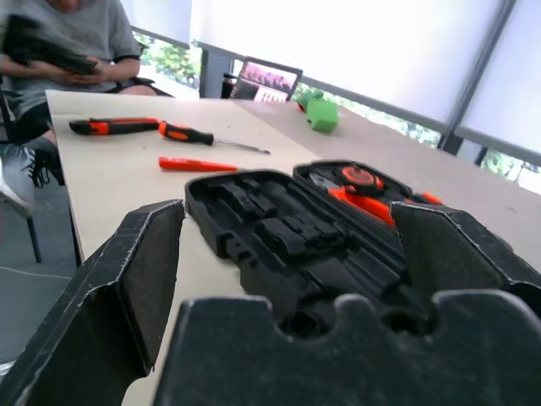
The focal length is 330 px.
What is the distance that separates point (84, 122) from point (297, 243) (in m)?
0.369

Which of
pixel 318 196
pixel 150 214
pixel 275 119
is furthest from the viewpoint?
pixel 275 119

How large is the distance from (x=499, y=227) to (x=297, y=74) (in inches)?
29.56

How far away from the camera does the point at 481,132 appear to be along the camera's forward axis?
0.816 meters

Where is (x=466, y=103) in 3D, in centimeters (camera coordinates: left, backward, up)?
(-49.7, -82.8, 24.3)

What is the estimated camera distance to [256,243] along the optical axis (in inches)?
12.30

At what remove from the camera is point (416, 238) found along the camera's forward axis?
8.7cm

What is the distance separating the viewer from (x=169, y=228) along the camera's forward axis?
0.087 metres

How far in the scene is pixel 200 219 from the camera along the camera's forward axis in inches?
12.53

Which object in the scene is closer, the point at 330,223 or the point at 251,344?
the point at 251,344

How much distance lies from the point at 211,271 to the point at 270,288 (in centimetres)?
5.9

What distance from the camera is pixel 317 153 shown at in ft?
1.983

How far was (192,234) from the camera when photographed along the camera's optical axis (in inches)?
12.59

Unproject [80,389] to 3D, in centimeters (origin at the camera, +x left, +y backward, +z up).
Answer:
(3.2, -5.6, -3.2)

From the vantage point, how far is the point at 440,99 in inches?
33.53

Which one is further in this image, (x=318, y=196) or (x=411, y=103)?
(x=411, y=103)

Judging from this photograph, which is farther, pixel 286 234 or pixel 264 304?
pixel 286 234

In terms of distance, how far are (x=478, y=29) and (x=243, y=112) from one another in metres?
0.581

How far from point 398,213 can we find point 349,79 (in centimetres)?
103.8

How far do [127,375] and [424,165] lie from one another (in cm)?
70.6

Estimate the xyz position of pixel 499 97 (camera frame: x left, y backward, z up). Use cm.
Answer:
(-54.7, -78.1, 24.3)

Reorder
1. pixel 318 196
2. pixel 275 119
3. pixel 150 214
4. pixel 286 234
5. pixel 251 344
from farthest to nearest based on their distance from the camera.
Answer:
pixel 275 119, pixel 318 196, pixel 286 234, pixel 150 214, pixel 251 344

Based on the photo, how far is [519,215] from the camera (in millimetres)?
521
